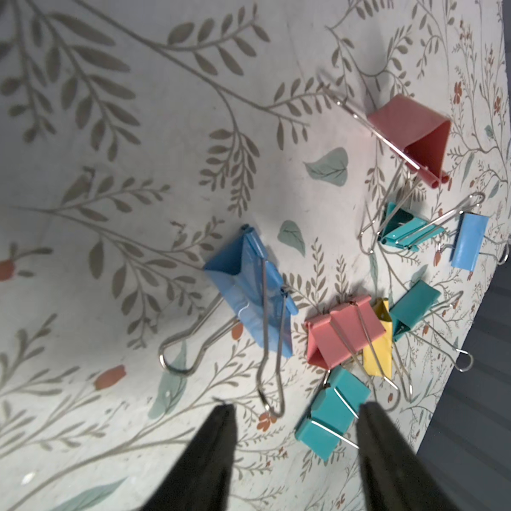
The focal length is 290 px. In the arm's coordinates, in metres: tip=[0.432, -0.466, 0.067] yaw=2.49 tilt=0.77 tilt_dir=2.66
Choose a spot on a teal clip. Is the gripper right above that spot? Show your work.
Teal clip: at (322, 428)
Where the gripper would land: (220, 348)
Offset right in the picture ≈ 0.055 m
Offset up in the picture ≈ -0.077 m
Picture right, in the arm's axes = (cos(yaw), sin(yaw)) = (cos(2.49), sin(2.49)) = (-0.795, 0.606)
Picture up, in the arm's axes = (-sin(yaw), cos(yaw)) = (-0.606, -0.795)
Move = offset right × picture right + offset up × picture up = 0.055 × (-0.795, 0.606) + (-0.077) × (-0.606, -0.795) = (0.003, 0.095) m
Target = tip + move = (0.432, -0.466) + (0.003, 0.095) = (0.435, -0.371) m
Length of the move = √(0.003² + 0.095²) = 0.095 m
Lined up (within 0.02 m)? 0.095 ≥ 0.02, so no
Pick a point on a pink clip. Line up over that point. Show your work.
Pink clip: at (328, 352)
Where the gripper would land: (220, 348)
Offset right in the picture ≈ 0.053 m
Offset up in the picture ≈ -0.020 m
Picture right, in the arm's axes = (cos(yaw), sin(yaw)) = (cos(2.49), sin(2.49)) = (-0.795, 0.606)
Picture up, in the arm's axes = (-sin(yaw), cos(yaw)) = (-0.606, -0.795)
Move = offset right × picture right + offset up × picture up = 0.053 × (-0.795, 0.606) + (-0.020) × (-0.606, -0.795) = (-0.030, 0.048) m
Target = tip + move = (0.432, -0.466) + (-0.030, 0.048) = (0.402, -0.418) m
Length of the move = √((-0.030)² + 0.048²) = 0.057 m
Already lined up (within 0.02 m)? 0.057 ≥ 0.02, so no
